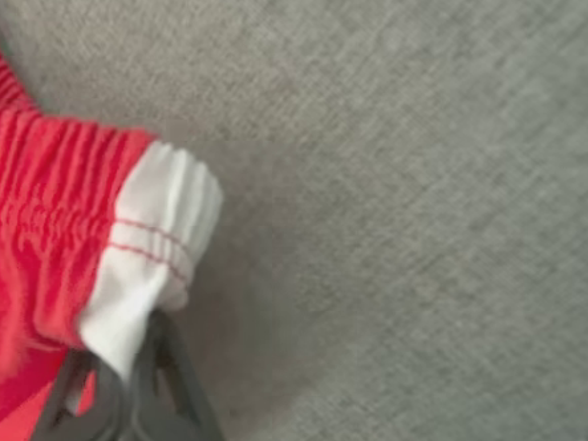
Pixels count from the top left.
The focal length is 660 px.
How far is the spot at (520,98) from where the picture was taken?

9.1 centimeters.

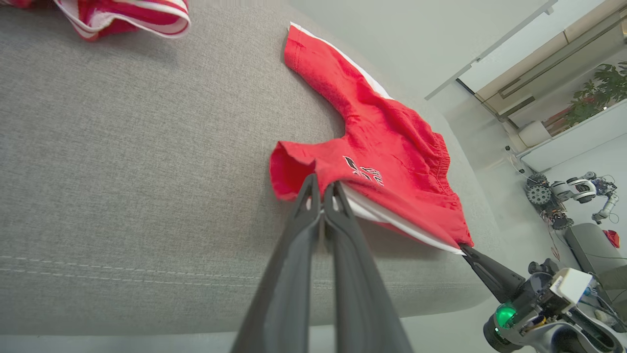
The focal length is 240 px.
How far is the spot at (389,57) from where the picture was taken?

81.3 centimeters.

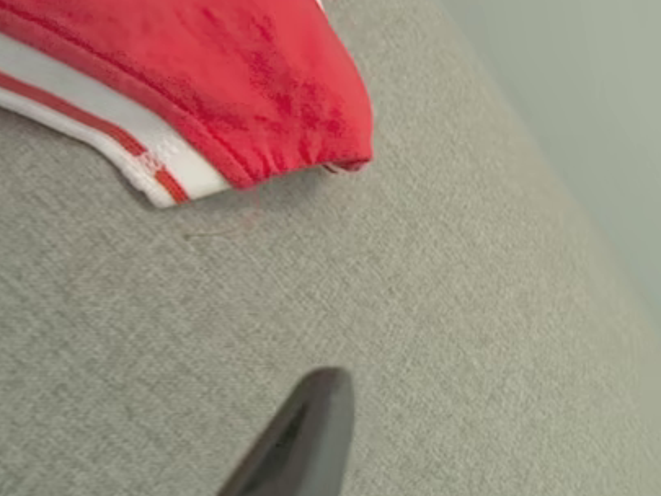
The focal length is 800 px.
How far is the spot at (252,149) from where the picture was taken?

19.6 centimeters.

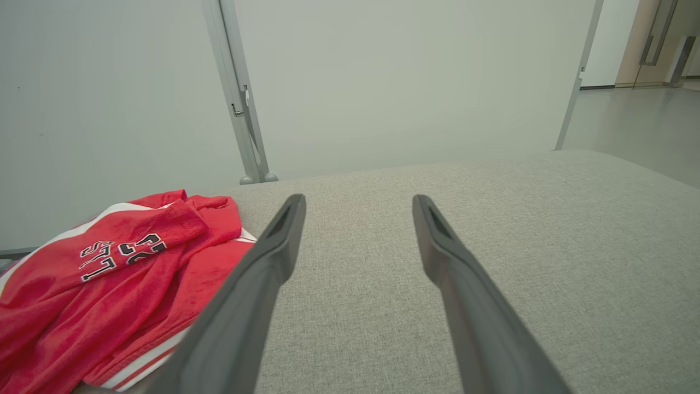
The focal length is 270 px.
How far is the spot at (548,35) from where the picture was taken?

66.9 centimeters.

